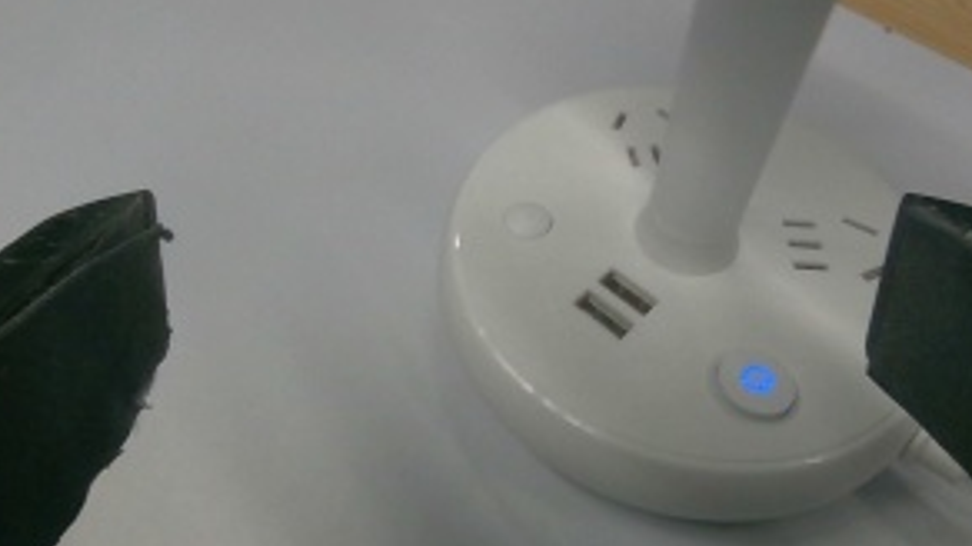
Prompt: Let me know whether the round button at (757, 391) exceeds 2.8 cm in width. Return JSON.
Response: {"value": false}

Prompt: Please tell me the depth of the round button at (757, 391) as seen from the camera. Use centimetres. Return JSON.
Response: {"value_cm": 15}

